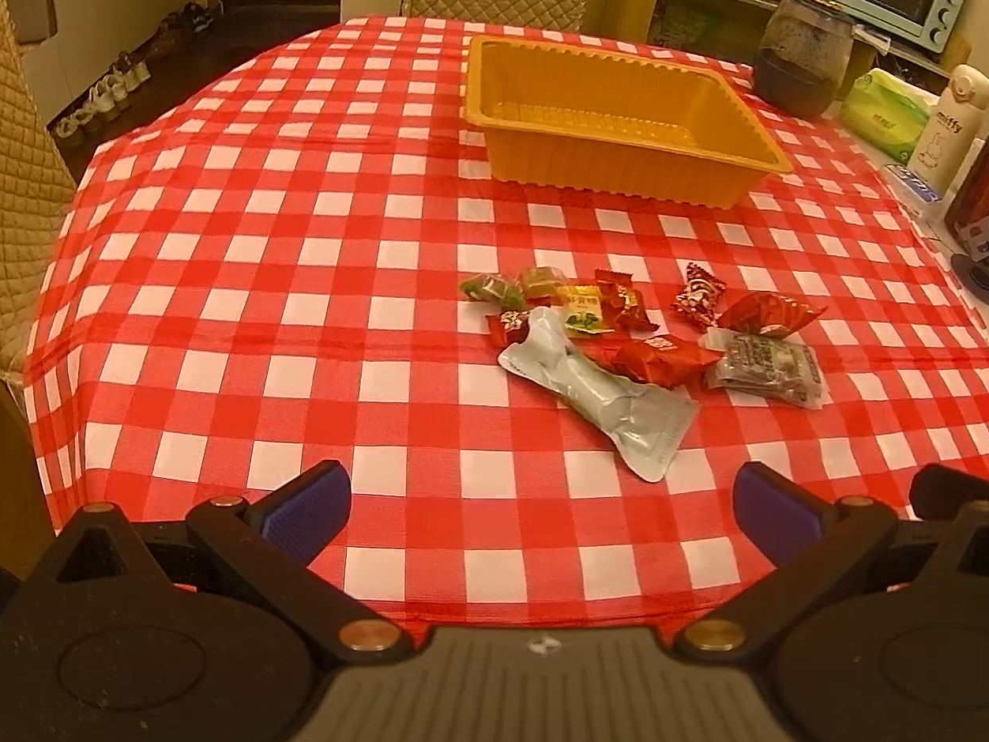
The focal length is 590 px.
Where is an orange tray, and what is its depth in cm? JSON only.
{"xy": [622, 141], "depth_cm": 42.0}
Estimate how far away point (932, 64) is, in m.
1.219
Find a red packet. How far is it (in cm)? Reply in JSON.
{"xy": [766, 313], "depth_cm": 36.5}
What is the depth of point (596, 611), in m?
0.250
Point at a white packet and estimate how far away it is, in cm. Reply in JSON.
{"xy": [644, 420], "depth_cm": 31.5}
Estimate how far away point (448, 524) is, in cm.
26.9
